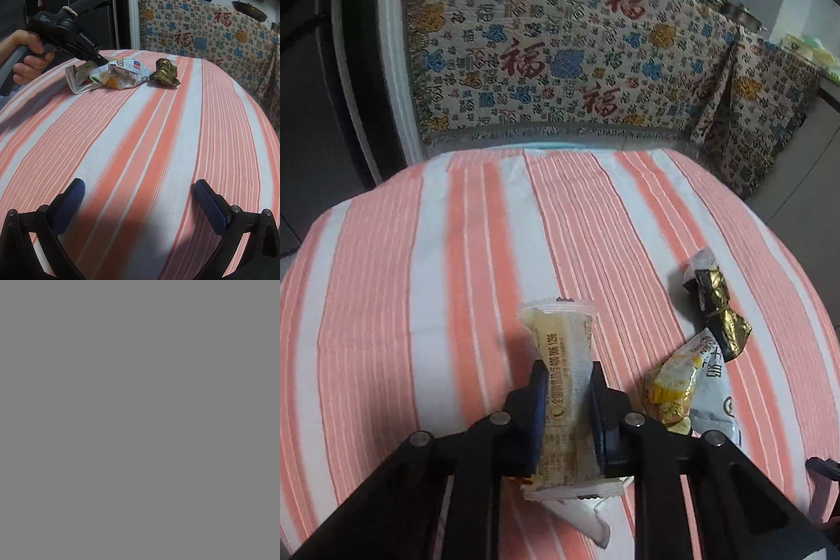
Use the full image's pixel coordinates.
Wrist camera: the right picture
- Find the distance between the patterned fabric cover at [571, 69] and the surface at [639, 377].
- About 77.5 centimeters.
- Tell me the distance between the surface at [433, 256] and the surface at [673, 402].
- About 19.3 centimeters.
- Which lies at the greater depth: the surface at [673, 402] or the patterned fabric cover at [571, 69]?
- The patterned fabric cover at [571, 69].
